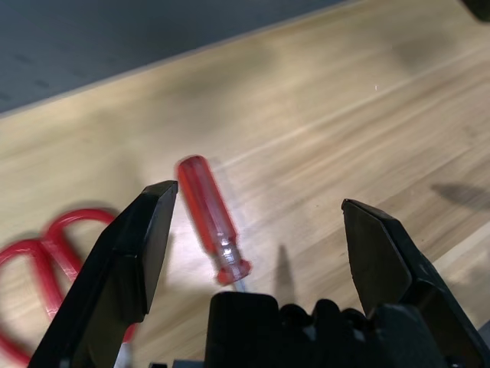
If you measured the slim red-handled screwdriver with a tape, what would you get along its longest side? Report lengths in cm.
8.6cm
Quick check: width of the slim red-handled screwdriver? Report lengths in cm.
2.4cm
